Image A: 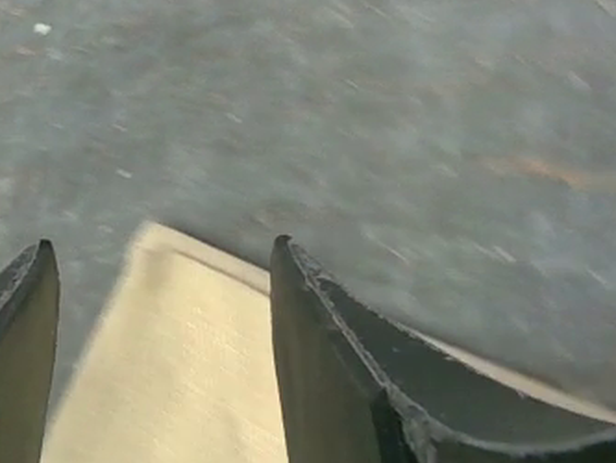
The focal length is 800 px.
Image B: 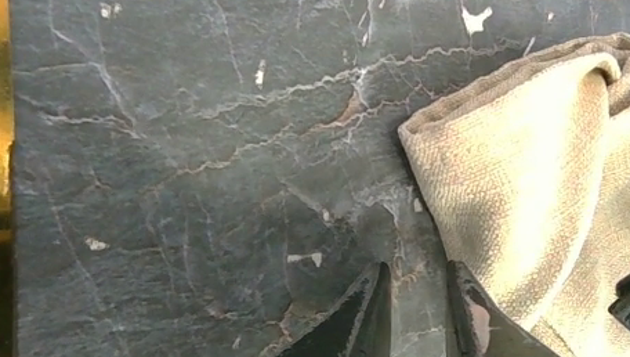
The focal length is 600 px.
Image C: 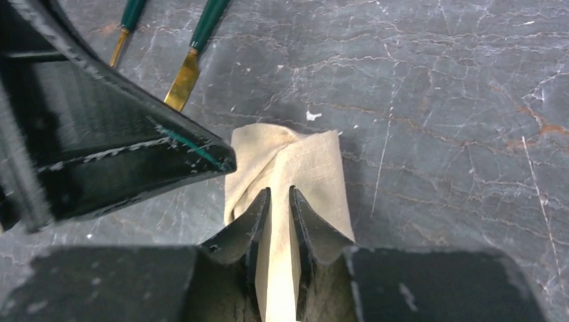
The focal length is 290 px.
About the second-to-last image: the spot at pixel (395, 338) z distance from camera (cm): 15.7
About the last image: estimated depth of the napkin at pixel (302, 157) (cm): 15.8
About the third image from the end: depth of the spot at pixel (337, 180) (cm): 30.4
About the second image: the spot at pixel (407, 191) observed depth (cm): 15.3
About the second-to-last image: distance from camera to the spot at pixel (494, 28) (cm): 16.1
